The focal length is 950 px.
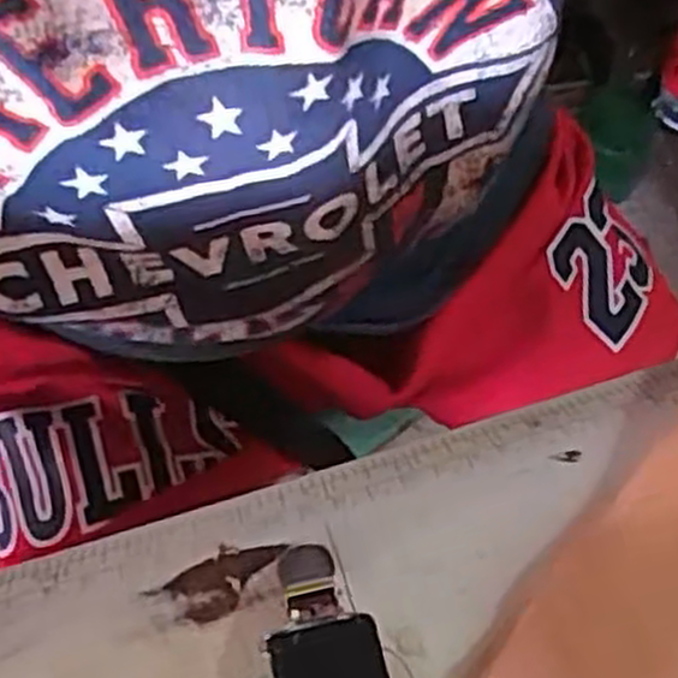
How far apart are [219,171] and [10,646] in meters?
0.142

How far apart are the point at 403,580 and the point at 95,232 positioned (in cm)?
14.5

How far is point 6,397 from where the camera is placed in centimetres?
44.2

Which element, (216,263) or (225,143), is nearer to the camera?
(225,143)

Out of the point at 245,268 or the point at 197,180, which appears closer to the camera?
the point at 197,180

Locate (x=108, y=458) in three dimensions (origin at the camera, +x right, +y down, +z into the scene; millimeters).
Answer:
(-101, 55, 439)

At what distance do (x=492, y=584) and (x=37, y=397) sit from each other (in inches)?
10.48

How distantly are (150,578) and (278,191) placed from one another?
0.125 m

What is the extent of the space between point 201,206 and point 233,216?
0.013 meters

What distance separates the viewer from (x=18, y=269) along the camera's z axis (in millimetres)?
325

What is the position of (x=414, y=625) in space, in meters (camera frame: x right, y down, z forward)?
(0.020, 0.074, 0.240)

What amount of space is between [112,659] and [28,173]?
133mm

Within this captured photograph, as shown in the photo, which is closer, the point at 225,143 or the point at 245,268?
the point at 225,143

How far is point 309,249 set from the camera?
1.117ft

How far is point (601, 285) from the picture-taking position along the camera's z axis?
1.737 feet

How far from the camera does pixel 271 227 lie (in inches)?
12.87

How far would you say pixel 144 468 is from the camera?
439 millimetres

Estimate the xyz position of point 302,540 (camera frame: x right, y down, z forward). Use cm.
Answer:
(-1.0, 5.5, 25.9)

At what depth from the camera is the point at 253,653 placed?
24.2 centimetres

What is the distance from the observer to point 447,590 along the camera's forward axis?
9.63 inches

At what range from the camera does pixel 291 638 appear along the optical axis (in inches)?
8.53
